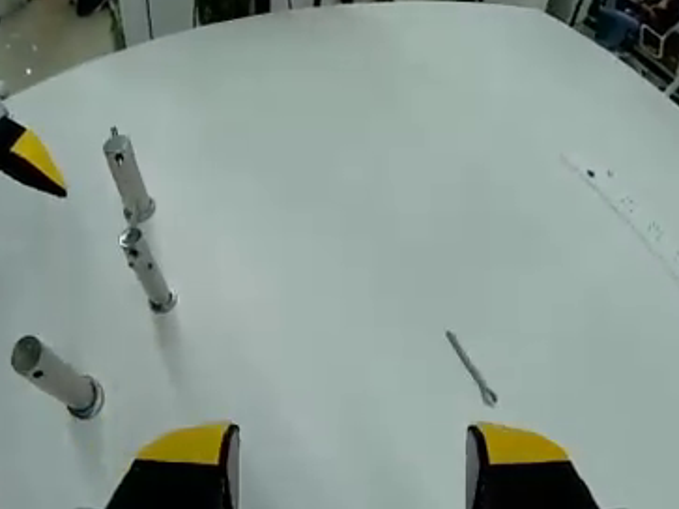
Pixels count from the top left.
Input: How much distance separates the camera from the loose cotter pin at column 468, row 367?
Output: 22.0 cm
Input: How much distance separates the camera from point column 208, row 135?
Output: 32.8 cm
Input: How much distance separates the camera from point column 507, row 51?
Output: 53.4 cm
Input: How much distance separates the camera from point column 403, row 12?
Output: 58.2 cm
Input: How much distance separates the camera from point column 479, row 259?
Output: 27.0 cm
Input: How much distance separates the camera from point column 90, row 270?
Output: 23.4 cm
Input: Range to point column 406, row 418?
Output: 20.0 cm
